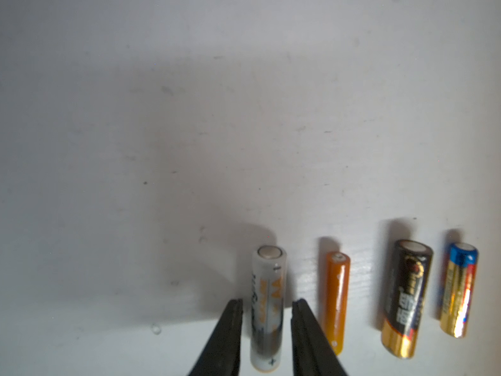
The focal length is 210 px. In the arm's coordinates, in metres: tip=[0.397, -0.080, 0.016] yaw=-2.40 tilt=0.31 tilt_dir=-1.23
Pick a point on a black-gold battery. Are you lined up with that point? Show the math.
Black-gold battery: at (406, 297)
Spot straight below the gripper: (269, 307)
Offset right in the picture: about 0.058 m
Offset up in the picture: about 0.007 m
Picture right, in the arm's axes = (cos(yaw), sin(yaw)) = (cos(-2.40), sin(-2.40)) = (-0.737, -0.675)
Picture up, in the arm's axes = (-sin(yaw), cos(yaw)) = (0.675, -0.737)
Move = offset right * picture right + offset up * picture up = 0.058 * (-0.737, -0.675) + 0.007 * (0.675, -0.737) = (-0.038, -0.044) m
Goal = tip + move = (0.397, -0.080) + (-0.038, -0.044) = (0.359, -0.124) m
Length of the move = sqrt((-0.038)^2 + (-0.044)^2) = 0.058 m
Lined up (within 0.02 m)? 0.058 >= 0.02, so no
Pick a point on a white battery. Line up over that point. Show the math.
White battery: at (267, 281)
Spot straight below the gripper: (269, 307)
Offset right in the picture: about -0.002 m
Offset up in the picture: about 0.020 m
Picture right, in the arm's axes = (cos(yaw), sin(yaw)) = (cos(-2.40), sin(-2.40)) = (-0.737, -0.675)
Picture up, in the arm's axes = (-sin(yaw), cos(yaw)) = (0.675, -0.737)
Move = offset right * picture right + offset up * picture up = -0.002 * (-0.737, -0.675) + 0.020 * (0.675, -0.737) = (0.015, -0.013) m
Goal = tip + move = (0.397, -0.080) + (0.015, -0.013) = (0.412, -0.093) m
Length of the move = sqrt(0.015^2 + (-0.013)^2) = 0.01985 m
Lined up to begin with (within 0.02 m)? 0.01985 < 0.02, so yes
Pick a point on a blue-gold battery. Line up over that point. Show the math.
Blue-gold battery: at (458, 290)
Spot straight below the gripper: (269, 307)
Offset right in the picture: about 0.088 m
Offset up in the picture: about 0.004 m
Picture right, in the arm's axes = (cos(yaw), sin(yaw)) = (cos(-2.40), sin(-2.40)) = (-0.737, -0.675)
Picture up, in the arm's axes = (-sin(yaw), cos(yaw)) = (0.675, -0.737)
Move = offset right * picture right + offset up * picture up = 0.088 * (-0.737, -0.675) + 0.004 * (0.675, -0.737) = (-0.062, -0.062) m
Goal = tip + move = (0.397, -0.080) + (-0.062, -0.062) = (0.335, -0.142) m
Length of the move = sqrt((-0.062)^2 + (-0.062)^2) = 0.088 m
Lined up to begin with (within 0.02 m)? 0.088 >= 0.02, so no
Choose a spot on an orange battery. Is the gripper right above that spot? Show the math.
Orange battery: at (338, 297)
Spot straight below the gripper: (269, 307)
Offset right in the picture: about 0.029 m
Offset up in the picture: about 0.007 m
Picture right, in the arm's axes = (cos(yaw), sin(yaw)) = (cos(-2.40), sin(-2.40)) = (-0.737, -0.675)
Picture up, in the arm's axes = (-sin(yaw), cos(yaw)) = (0.675, -0.737)
Move = offset right * picture right + offset up * picture up = 0.029 * (-0.737, -0.675) + 0.007 * (0.675, -0.737) = (-0.017, -0.025) m
Goal = tip + move = (0.397, -0.080) + (-0.017, -0.025) = (0.380, -0.105) m
Length of the move = sqrt((-0.017)^2 + (-0.025)^2) = 0.030 m
Lined up (within 0.02 m)? 0.030 >= 0.02, so no
